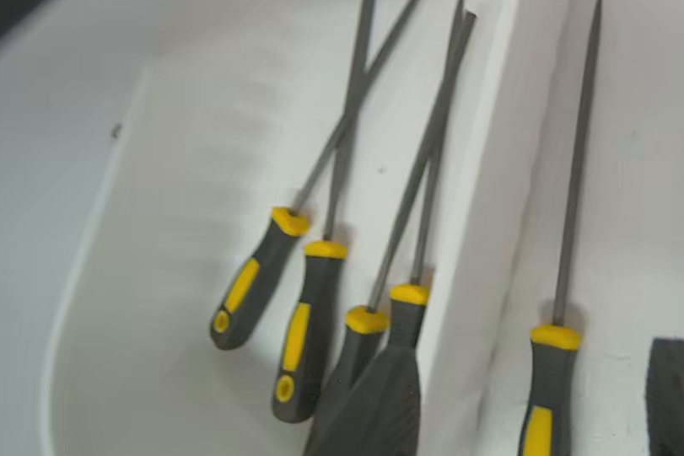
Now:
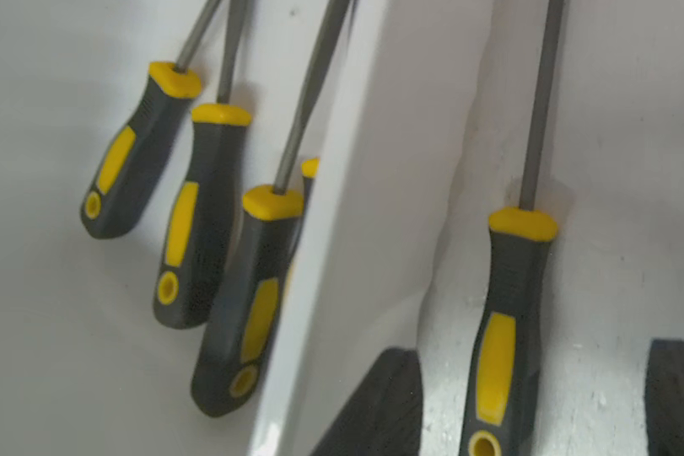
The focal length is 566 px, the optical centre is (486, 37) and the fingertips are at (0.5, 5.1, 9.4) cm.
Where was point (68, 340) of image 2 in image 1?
[199, 431]
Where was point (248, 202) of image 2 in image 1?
[349, 319]
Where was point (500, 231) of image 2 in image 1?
[540, 342]
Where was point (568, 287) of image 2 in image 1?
[589, 388]
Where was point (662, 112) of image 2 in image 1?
[653, 252]
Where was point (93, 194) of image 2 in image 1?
[221, 312]
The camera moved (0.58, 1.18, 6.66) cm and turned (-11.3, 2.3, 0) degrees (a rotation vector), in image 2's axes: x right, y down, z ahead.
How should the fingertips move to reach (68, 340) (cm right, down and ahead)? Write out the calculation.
Same point in image 1: (199, 431)
Lens distortion: small
With the camera's turn undone = (199, 431) rotated by (11.3, -2.3, 0) degrees = (202, 289)
Parallax in x = 202 - 68 = 134 px
Pixels from centre = 202 - 486 = -284 px
Depth = (focal length * move right - pixels from centre * move ahead) / parallax = (566 * 0.58 - (-284) * 6.66) / 134 = (328.28 - (-1891.44)) / 134 = 2219.72 / 134 = 16.6 cm
Right of the camera ≈ -12.4 cm
Down from the camera ≈ 8.3 cm
Offset = (right, down, depth) - fingertips = (-12.4, 8.3, 16.6) - (0.5, 5.1, 9.4) = (-12.9, 3.2, 7.2) cm
Between the fingers? no
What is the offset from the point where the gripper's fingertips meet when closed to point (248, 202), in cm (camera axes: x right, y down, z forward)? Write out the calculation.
Same point in image 1: (349, 319)
Lens distortion: small
With the camera's turn undone = (349, 319) rotated by (11.3, -2.3, 0) degrees = (336, 193)
Parallax in x = 336 - 248 = 88 px
Pixels from centre = 336 - 486 = -150 px
Depth = (focal length * move right - pixels from centre * move ahead) / parallax = (566 * 0.58 - (-150) * 6.66) / 88 = (328.28 - (-999)) / 88 = 1327.28 / 88 = 15.1 cm
Right of the camera ≈ -6.4 cm
Down from the camera ≈ 4.1 cm
Offset = (right, down, depth) - fingertips = (-6.4, 4.1, 15.1) - (0.5, 5.1, 9.4) = (-6.9, -1.0, 5.7) cm
Between the fingers? no
